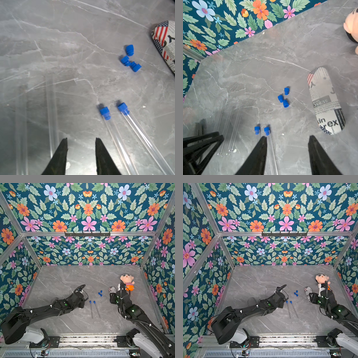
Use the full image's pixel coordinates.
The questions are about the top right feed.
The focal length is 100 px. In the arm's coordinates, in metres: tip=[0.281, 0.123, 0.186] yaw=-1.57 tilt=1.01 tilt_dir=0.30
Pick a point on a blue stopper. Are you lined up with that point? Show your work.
Blue stopper: at (257, 130)
Spot straight below the gripper: (316, 141)
Gap right in the picture ≈ -0.168 m
Gap up in the picture ≈ 0.025 m
Picture right, in the arm's axes = (cos(yaw), sin(yaw)) = (cos(-1.57), sin(-1.57)) = (0.001, -1.000)
Picture up, in the arm's axes = (-sin(yaw), cos(yaw)) = (1.000, 0.001)
Move = gap right × picture right + gap up × picture up = -0.168 × (0.001, -1.000) + 0.025 × (1.000, 0.001) = (0.025, 0.168) m
New position = tip + move = (0.281, 0.123) + (0.025, 0.168) = (0.306, 0.291) m
Distance to move = √(0.025² + 0.168²) = 0.170 m
Lined up (within 0.02 m)? 0.170 ≥ 0.02, so no
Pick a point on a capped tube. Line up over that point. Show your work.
Capped tube: at (271, 151)
Spot straight below the gripper: (316, 141)
Gap right in the picture ≈ -0.120 m
Gap up in the picture ≈ -0.025 m
Picture right, in the arm's axes = (cos(yaw), sin(yaw)) = (cos(-1.57), sin(-1.57)) = (0.001, -1.000)
Picture up, in the arm's axes = (-sin(yaw), cos(yaw)) = (1.000, 0.001)
Move = gap right × picture right + gap up × picture up = -0.120 × (0.001, -1.000) + (-0.025) × (1.000, 0.001) = (-0.025, 0.120) m
New position = tip + move = (0.281, 0.123) + (-0.025, 0.120) = (0.256, 0.243) m
Distance to move = √((-0.025)² + 0.120²) = 0.123 m
Lined up to begin with (within 0.02 m)? 0.123 ≥ 0.02, so no
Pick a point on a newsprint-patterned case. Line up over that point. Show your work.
Newsprint-patterned case: at (326, 100)
Spot straight below the gripper: (316, 141)
Gap right in the picture ≈ 0.041 m
Gap up in the picture ≈ 0.078 m
Picture right, in the arm's axes = (cos(yaw), sin(yaw)) = (cos(-1.57), sin(-1.57)) = (0.001, -1.000)
Picture up, in the arm's axes = (-sin(yaw), cos(yaw)) = (1.000, 0.001)
Move = gap right × picture right + gap up × picture up = 0.041 × (0.001, -1.000) + 0.078 × (1.000, 0.001) = (0.078, -0.041) m
New position = tip + move = (0.281, 0.123) + (0.078, -0.041) = (0.359, 0.082) m
Distance to move = √(0.078² + (-0.041)²) = 0.088 m
Lined up to begin with (within 0.02 m)? 0.088 ≥ 0.02, so no
